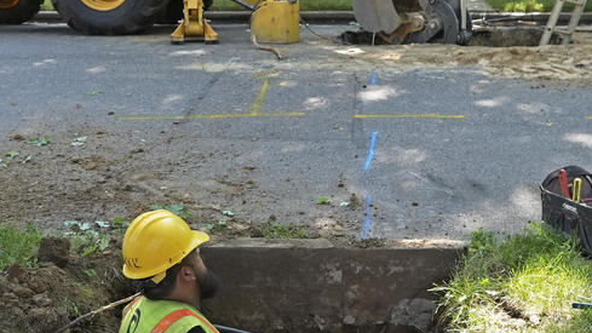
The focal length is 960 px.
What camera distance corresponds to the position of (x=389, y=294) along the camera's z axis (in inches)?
190

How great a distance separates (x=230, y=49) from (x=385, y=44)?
1.82 metres

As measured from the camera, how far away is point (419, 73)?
947cm

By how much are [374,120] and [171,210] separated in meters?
2.56

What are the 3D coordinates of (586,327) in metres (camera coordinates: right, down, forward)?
(1.19, 0.66, 3.97)

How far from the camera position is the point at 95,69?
395 inches

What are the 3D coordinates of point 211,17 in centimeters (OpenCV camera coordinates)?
(-125, -220, 1414)

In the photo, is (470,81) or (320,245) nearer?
(320,245)

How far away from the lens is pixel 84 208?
19.0 feet

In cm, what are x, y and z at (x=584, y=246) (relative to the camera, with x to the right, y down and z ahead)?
(144, 40, 485)

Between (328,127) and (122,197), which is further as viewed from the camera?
(328,127)

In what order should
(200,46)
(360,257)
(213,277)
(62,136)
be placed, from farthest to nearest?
1. (200,46)
2. (62,136)
3. (360,257)
4. (213,277)

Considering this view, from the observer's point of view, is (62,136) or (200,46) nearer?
(62,136)

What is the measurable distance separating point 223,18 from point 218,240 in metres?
9.56

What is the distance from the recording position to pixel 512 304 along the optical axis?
425 cm

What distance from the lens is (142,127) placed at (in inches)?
302

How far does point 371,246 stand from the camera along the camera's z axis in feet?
15.9

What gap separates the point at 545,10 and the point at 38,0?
23.8 ft

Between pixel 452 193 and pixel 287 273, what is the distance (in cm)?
165

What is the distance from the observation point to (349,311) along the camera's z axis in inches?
190

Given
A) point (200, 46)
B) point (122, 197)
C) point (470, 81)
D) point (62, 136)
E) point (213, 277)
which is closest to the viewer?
point (213, 277)

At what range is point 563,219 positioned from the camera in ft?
16.3

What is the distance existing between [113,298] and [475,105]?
444 cm
